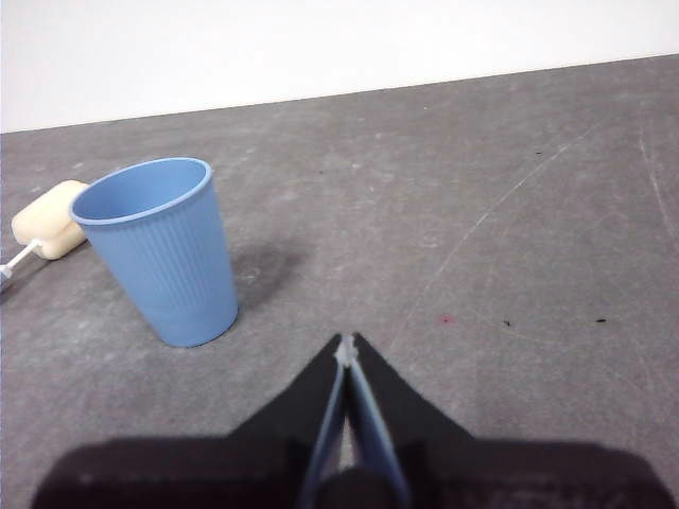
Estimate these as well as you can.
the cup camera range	25.3cm
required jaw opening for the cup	7.3cm
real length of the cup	12.1cm
